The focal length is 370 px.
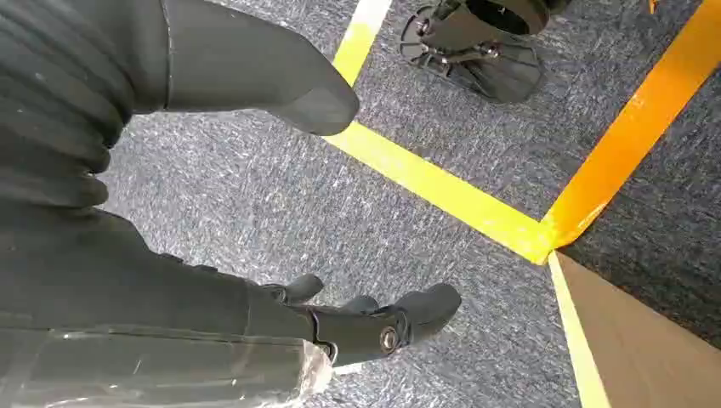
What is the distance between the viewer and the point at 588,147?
53.5cm

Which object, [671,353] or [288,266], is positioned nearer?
[671,353]

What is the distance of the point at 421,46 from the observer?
1.979 ft

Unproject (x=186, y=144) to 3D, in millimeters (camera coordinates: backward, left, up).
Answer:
(-851, 405, 145)

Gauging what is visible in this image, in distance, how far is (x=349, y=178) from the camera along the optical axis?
694mm

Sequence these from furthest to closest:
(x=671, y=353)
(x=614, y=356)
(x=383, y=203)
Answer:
1. (x=383, y=203)
2. (x=671, y=353)
3. (x=614, y=356)

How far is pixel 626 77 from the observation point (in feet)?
1.676

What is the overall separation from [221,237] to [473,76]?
0.615 metres

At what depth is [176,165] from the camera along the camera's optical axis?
2.848 ft

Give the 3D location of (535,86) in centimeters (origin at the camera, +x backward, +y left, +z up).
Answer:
(-55.2, -26.3, 18.2)

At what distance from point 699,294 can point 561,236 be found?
0.182 metres

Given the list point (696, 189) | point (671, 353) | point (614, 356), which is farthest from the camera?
point (696, 189)

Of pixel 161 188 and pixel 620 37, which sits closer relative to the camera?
pixel 620 37

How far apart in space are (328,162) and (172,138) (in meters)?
0.426

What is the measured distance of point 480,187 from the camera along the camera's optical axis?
0.601 meters

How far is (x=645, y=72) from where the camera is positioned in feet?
1.647

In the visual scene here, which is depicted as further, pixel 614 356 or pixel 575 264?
pixel 575 264

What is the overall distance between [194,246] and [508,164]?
0.704 meters

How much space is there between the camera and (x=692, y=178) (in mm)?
490

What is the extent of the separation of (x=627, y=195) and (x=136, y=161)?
3.400ft

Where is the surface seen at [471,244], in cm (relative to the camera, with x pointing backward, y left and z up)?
(-61.5, -18.5, -6.3)

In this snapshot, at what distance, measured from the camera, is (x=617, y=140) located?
20.46 inches

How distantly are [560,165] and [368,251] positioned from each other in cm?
35.0
